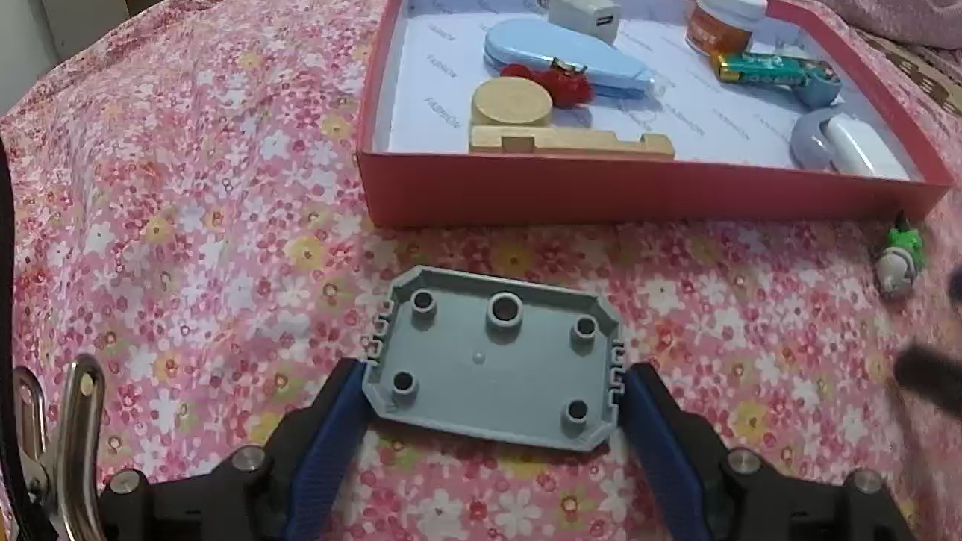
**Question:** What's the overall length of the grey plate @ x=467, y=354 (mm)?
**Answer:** That's around 67 mm.

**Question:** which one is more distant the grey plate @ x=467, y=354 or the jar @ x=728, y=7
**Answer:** The jar is farther.

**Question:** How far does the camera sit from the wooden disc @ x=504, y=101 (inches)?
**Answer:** It's 7 in away.

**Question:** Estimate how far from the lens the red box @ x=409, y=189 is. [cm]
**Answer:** Approximately 13 cm.

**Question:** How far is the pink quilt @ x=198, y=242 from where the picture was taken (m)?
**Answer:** Close to 0.14 m.

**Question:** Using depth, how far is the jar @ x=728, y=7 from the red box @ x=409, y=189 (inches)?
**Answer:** It comes to 8 in.

